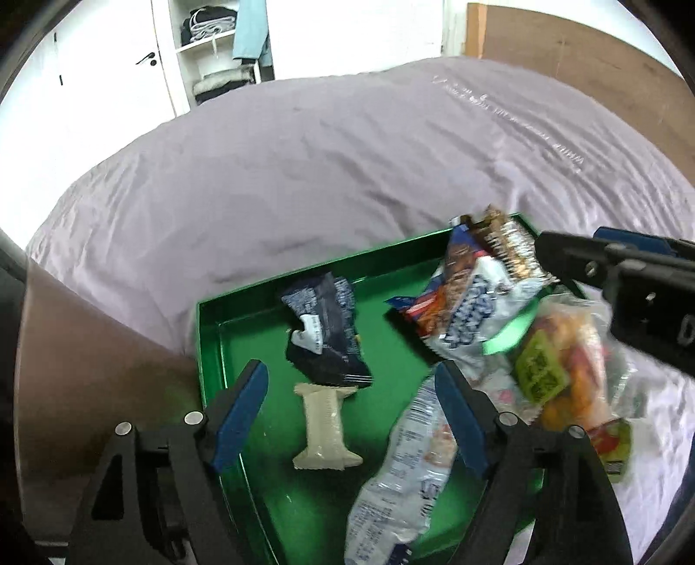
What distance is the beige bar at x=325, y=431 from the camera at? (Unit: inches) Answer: 5.2
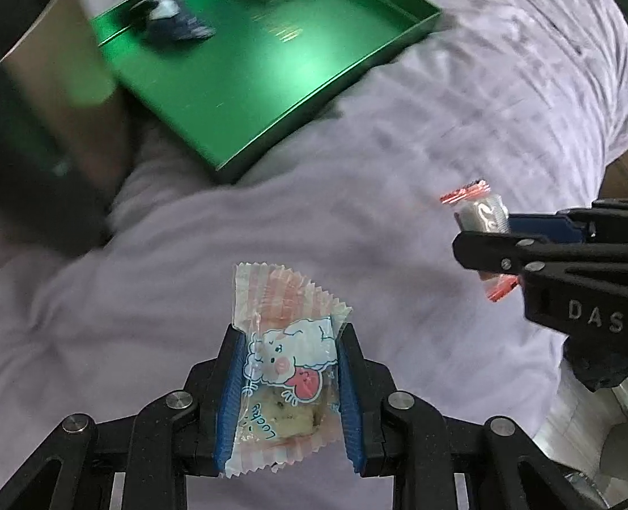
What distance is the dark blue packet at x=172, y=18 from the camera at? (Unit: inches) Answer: 9.2
